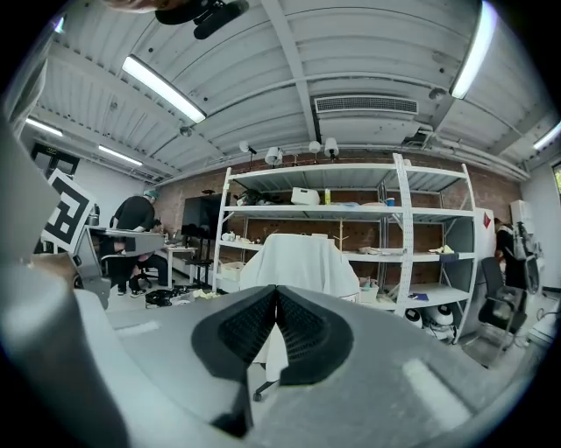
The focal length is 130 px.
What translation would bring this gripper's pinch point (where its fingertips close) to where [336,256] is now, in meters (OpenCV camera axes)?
(0.221, 0.077, 0.344)

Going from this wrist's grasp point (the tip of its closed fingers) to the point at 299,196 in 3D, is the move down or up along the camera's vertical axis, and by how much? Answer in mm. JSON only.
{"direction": "up", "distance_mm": 292}

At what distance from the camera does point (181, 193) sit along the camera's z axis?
2991mm

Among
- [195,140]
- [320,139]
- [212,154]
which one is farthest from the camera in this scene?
[212,154]

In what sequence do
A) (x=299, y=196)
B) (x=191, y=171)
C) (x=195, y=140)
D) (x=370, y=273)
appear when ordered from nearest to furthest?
(x=299, y=196) < (x=370, y=273) < (x=195, y=140) < (x=191, y=171)

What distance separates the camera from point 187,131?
144.4 centimetres

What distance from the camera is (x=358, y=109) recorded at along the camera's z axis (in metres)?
1.058

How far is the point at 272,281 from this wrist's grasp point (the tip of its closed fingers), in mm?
434

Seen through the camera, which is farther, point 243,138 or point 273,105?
point 243,138

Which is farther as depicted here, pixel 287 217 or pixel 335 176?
pixel 287 217

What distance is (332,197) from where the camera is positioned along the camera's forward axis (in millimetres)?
1711

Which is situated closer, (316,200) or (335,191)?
(316,200)

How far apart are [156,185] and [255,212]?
4679 millimetres

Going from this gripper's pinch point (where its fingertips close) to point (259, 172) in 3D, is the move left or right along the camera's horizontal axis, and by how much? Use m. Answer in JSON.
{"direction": "left", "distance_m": 0.191}

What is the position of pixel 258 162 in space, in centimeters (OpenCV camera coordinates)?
(-35.0, -107.7, 227.9)

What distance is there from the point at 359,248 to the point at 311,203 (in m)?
0.957

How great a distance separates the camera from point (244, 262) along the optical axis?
2016mm

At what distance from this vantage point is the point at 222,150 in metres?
2.542

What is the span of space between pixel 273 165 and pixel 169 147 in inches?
104.75

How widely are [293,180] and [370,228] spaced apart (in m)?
1.169

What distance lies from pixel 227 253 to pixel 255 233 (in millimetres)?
657

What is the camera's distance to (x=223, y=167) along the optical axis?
255.9 centimetres

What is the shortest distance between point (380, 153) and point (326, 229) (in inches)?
57.02

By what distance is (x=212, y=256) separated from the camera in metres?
2.281

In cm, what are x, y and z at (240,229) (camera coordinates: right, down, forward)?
(-61.1, 14.0, 215.1)

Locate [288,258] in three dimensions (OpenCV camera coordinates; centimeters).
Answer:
(4.4, 14.3, 49.6)

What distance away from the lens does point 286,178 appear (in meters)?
1.531
